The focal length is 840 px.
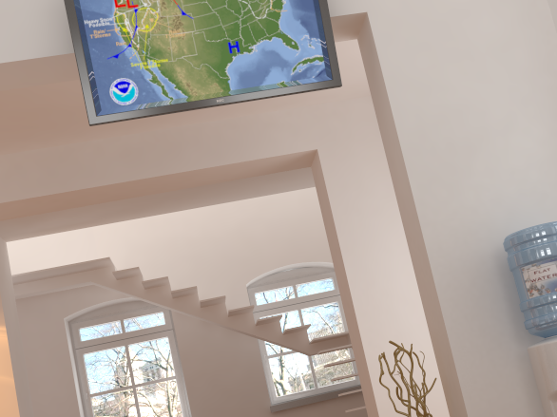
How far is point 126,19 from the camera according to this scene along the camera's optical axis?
15.2ft

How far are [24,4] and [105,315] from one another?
6806 millimetres

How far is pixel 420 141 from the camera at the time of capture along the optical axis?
4.78 meters

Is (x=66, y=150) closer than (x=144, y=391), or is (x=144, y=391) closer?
(x=66, y=150)

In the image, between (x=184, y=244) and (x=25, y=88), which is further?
(x=184, y=244)

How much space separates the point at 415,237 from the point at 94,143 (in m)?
3.40

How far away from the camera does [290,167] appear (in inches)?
303

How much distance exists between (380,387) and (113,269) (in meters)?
4.45

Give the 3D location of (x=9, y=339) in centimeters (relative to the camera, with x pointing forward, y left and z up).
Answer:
(875, 273, -134)

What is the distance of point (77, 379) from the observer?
10.8m

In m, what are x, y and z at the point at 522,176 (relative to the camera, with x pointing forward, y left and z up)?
(4.77, -1.40, 0.19)

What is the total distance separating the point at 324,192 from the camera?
24.1ft

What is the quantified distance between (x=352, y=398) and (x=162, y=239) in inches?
126

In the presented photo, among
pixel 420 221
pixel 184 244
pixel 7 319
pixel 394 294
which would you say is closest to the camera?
pixel 420 221

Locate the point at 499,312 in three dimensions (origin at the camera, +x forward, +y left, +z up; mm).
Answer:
(4551, -1218, -570)

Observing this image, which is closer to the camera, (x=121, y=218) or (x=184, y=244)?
(x=121, y=218)

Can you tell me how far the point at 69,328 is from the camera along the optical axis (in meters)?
11.0

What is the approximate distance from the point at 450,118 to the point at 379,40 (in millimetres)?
611

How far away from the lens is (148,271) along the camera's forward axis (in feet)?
35.8

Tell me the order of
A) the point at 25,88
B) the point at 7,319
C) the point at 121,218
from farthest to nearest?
the point at 121,218, the point at 7,319, the point at 25,88

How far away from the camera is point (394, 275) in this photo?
708cm

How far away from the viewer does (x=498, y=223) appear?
4.68m

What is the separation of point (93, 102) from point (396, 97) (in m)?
1.67
